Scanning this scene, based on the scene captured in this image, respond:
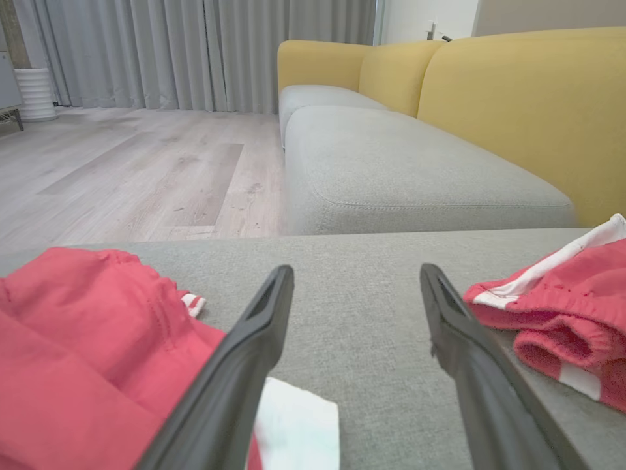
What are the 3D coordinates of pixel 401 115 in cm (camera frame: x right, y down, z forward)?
(35.8, -48.2, 127.2)

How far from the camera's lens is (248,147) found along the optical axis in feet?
6.93

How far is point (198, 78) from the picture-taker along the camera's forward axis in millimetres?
3185

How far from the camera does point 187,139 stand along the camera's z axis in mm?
2248

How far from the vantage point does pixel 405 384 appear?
0.16 meters

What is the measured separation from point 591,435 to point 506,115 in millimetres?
962

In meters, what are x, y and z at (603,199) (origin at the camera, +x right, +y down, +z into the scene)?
(0.598, -0.076, 0.578)

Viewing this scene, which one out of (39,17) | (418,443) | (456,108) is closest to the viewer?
(418,443)

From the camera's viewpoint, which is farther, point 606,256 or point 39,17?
point 39,17

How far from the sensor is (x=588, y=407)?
145 mm

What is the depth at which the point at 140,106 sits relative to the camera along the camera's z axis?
10.667 feet

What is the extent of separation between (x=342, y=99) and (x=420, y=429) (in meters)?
1.82

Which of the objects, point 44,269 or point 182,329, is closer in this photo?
point 182,329

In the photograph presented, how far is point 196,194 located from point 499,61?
1212 millimetres

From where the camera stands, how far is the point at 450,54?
1.20m

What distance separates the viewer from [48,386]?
0.13m

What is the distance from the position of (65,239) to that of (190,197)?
0.44 meters
